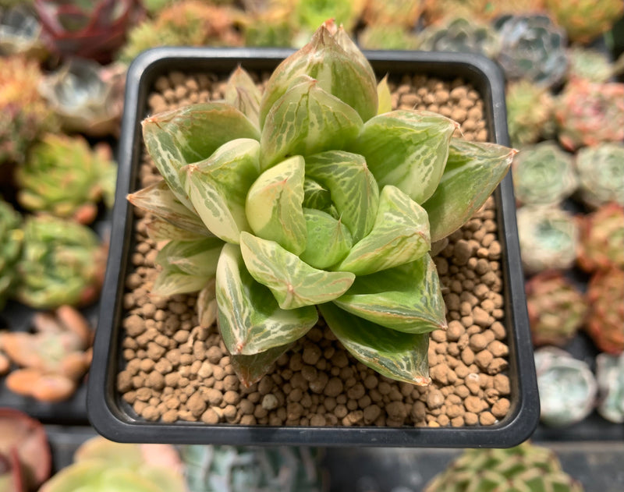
The width across the square pot at [309, 434] works out to 8.7 centimeters.
For the rosette of leaves at [313, 208], the width is 6.1 centimeters.
